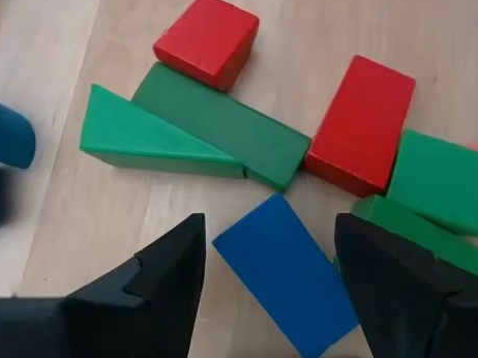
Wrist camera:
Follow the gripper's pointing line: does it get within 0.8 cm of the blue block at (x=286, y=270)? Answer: no
